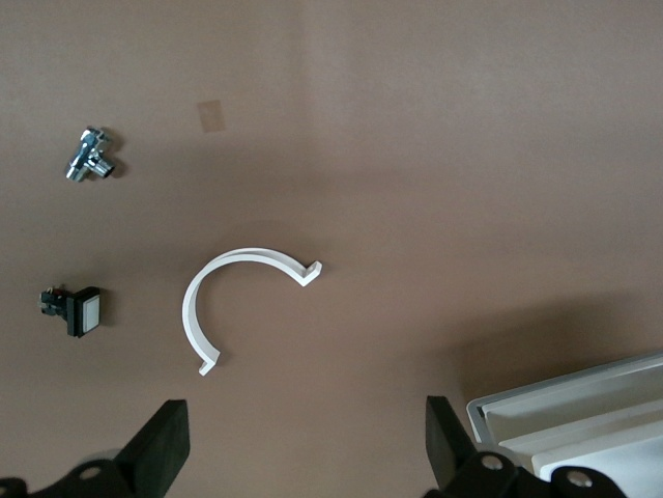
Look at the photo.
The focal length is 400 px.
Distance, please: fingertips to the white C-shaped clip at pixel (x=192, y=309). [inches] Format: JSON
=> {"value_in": 13.5}
